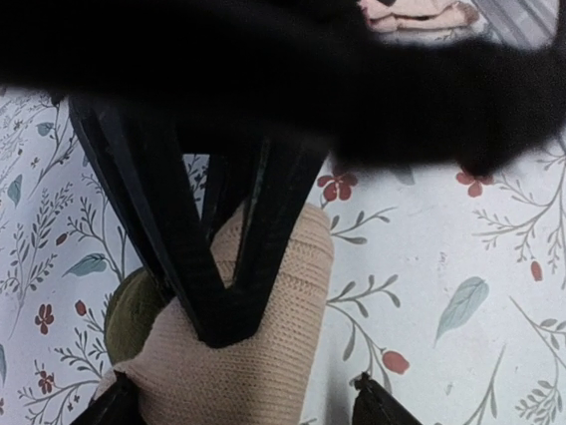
* **jaw alignment to the roll at column 247, row 391:** right 0.1 cm, then up 1.2 cm
